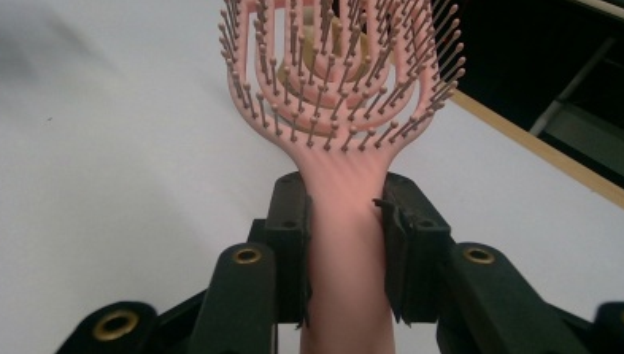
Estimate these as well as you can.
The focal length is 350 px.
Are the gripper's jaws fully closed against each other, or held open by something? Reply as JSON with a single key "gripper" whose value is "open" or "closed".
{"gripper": "open"}
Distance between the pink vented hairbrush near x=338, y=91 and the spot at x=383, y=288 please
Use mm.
54 mm
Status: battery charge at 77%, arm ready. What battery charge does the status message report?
77%
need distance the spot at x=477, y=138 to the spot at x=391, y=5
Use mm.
310 mm
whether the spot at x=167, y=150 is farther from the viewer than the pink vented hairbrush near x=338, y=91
yep
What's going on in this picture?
A black gripper is holding a pink vented hairbrush by its handle above a pale, wood-edged surface.
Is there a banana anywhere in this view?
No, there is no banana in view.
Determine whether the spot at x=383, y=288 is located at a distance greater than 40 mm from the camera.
yep
